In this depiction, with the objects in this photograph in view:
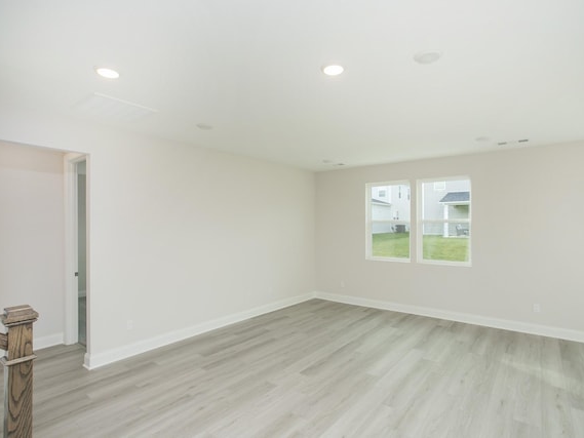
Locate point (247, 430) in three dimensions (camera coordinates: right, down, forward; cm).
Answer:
(-33, 159, 243)

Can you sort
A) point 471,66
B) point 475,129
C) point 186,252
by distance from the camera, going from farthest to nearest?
point 186,252
point 475,129
point 471,66

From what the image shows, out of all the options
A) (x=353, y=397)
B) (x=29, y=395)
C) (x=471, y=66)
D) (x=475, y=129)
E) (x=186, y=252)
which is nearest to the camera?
(x=29, y=395)

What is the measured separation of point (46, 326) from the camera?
164 inches

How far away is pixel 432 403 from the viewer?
2768mm

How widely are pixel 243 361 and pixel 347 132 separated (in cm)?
293

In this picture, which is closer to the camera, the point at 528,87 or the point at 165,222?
the point at 528,87

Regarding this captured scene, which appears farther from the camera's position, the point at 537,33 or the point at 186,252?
the point at 186,252

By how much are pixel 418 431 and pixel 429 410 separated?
332 millimetres

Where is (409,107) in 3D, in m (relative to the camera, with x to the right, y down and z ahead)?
(1.11, -1.06, 3.02)

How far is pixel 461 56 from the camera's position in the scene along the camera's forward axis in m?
2.10

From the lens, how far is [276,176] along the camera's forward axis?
5.91 meters

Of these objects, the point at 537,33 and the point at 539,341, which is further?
the point at 539,341

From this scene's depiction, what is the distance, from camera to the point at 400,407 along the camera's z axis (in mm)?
2716

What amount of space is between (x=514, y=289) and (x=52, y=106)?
6085 mm

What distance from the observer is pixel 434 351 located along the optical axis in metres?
3.89

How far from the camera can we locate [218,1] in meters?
1.60

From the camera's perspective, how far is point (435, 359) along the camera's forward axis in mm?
3662

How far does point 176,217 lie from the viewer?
170 inches

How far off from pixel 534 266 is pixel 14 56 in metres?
6.02

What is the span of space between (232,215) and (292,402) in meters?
2.96

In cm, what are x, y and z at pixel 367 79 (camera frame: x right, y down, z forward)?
(58, -107, 245)

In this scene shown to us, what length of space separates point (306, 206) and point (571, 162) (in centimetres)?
424
